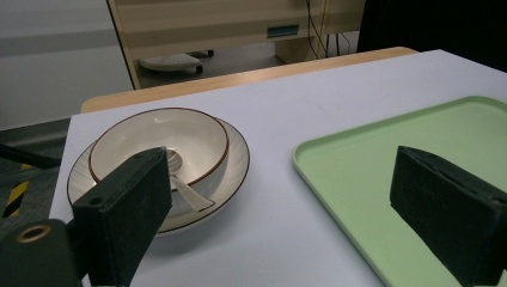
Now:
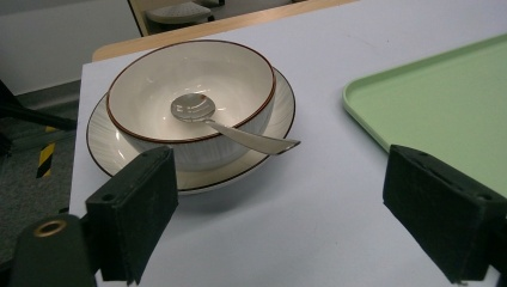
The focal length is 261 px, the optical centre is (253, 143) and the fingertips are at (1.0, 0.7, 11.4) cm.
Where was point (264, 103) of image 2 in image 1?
[218, 162]
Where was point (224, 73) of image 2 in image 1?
[191, 134]
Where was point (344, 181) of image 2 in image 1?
[288, 229]
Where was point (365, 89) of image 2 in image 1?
[313, 149]
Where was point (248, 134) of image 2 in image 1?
[194, 192]
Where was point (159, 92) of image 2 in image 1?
[136, 148]
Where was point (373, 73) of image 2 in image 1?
[320, 137]
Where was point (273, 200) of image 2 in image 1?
[225, 244]
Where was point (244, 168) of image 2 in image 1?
[201, 215]
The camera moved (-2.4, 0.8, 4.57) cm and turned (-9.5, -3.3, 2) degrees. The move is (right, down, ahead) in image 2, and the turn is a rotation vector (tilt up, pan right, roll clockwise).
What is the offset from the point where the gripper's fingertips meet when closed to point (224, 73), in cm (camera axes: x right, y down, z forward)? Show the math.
Same point in image 1: (191, 134)
Lens distortion: small
With the camera's turn undone = (191, 134) rotated by (9.5, 3.3, -2) degrees = (205, 92)
Parallax in x = 205 − 224 = -19 px
Pixels from centre = 205 − 253 = -48 px
Depth = (focal length × move right − pixels from centre × move ahead) / parallax = (261 × (-2.4) − (-48) × 4.57) / (-19) = (-626.4 − (-219.36)) / (-19) = -407.04 / (-19) = 21.4 cm
Right of the camera = (x − centre x) × depth / focal length = (224 − 253) × 21.4 / 261 = -2.4 cm
Down from the camera = (y − centre y) × depth / focal length = (73 − 143) × 21.4 / 261 = -5.7 cm
Offset = (right, down, depth) − fingertips = (-2.4, -5.7, 21.4) − (1.0, 0.7, 11.4) = (-3.4, -6.4, 10.0) cm
Is that point where the fingertips would close? no
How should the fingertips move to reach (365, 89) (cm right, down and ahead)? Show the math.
Same point in image 1: (313, 149)
Lens distortion: small
With the camera's turn undone = (313, 149) rotated by (9.5, 3.3, -2) degrees = (329, 103)
Parallax in x = 329 − 365 = -36 px
Pixels from centre = 329 − 253 = 76 px
Depth = (focal length × move right − pixels from centre × move ahead) / parallax = (261 × (-2.4) − 76 × 4.57) / (-36) = (-626.4 − 347.32) / (-36) = -973.72 / (-36) = 27.0 cm
Right of the camera = (x − centre x) × depth / focal length = (365 − 253) × 27.0 / 261 = 11.6 cm
Down from the camera = (y − centre y) × depth / focal length = (89 − 143) × 27.0 / 261 = -5.6 cm
Offset = (right, down, depth) − fingertips = (11.6, -5.6, 27.0) − (1.0, 0.7, 11.4) = (10.6, -6.3, 15.6) cm
Is that point where the fingertips would close? no
